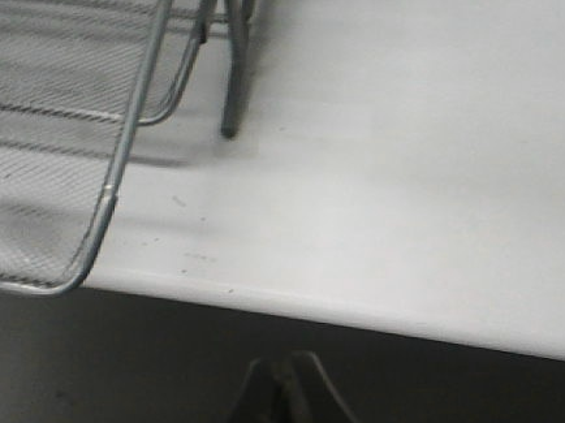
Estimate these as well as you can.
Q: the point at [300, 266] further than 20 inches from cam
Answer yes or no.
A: no
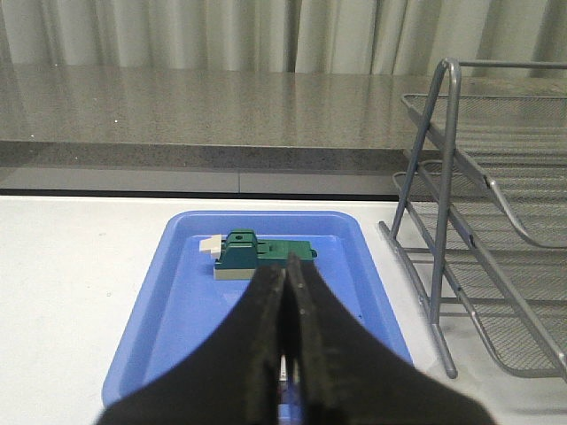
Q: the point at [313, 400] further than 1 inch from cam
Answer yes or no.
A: yes
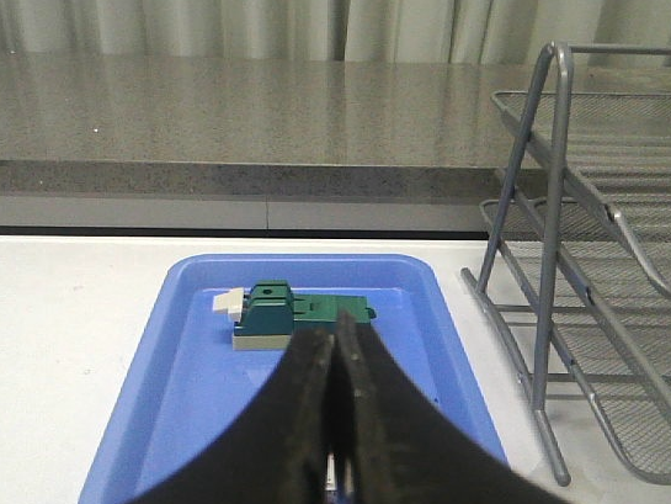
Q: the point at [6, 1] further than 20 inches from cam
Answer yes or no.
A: yes
